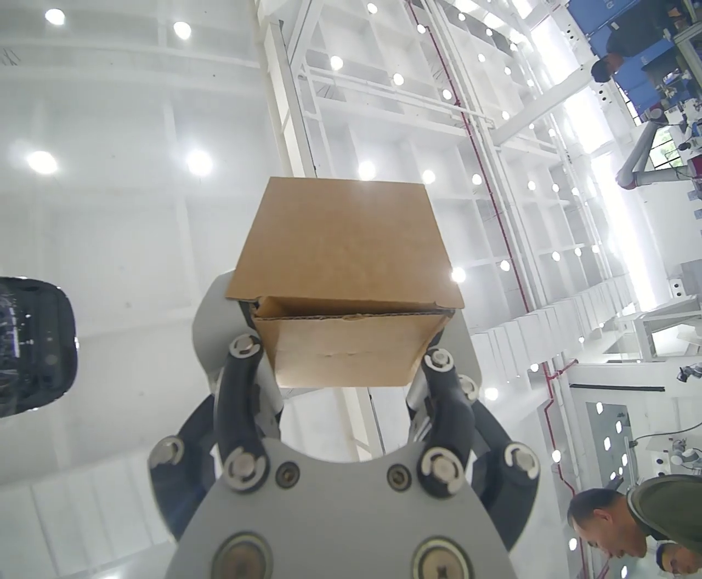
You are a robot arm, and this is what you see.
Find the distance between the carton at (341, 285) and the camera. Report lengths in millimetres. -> 93 mm
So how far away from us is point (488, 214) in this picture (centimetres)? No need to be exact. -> 828 cm
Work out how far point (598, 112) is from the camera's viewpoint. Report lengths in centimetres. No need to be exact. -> 714 cm
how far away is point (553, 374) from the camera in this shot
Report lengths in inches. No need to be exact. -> 312 in
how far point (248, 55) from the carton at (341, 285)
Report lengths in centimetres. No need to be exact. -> 820 cm
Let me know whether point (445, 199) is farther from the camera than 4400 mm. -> yep
